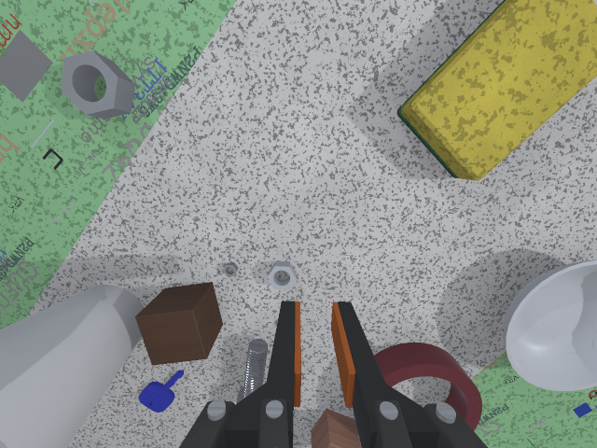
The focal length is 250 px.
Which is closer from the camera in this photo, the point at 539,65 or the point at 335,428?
the point at 539,65

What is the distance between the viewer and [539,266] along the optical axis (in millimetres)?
199

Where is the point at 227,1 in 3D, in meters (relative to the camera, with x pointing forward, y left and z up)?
(0.156, 0.044, 0.138)

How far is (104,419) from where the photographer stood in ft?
0.790

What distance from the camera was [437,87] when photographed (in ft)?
0.471

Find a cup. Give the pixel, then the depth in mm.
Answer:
(62, 365), 135 mm

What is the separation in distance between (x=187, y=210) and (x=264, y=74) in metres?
0.110

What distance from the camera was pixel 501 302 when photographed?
0.678 feet

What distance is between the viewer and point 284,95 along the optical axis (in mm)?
169

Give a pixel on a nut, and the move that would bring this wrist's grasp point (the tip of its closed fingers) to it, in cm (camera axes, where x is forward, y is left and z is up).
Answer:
[230,273], offset (7.9, 6.2, 0.5)

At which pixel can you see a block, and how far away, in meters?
(181, 324), 0.168 meters

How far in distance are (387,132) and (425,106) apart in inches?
1.23

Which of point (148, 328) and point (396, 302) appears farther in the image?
point (396, 302)

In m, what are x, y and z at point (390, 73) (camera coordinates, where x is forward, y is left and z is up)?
(0.165, -0.060, 0.099)

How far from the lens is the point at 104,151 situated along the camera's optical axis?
0.588ft

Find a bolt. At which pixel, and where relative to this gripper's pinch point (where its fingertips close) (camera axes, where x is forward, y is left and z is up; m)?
(254,368), offset (0.080, 0.044, -0.071)

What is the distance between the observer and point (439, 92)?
0.144m

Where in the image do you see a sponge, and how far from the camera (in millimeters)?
[504, 83], 143 millimeters

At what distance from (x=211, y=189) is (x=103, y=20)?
0.400 ft

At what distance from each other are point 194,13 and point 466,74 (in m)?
0.168

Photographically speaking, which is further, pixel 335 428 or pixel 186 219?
pixel 335 428

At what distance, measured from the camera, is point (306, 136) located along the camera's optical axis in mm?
176
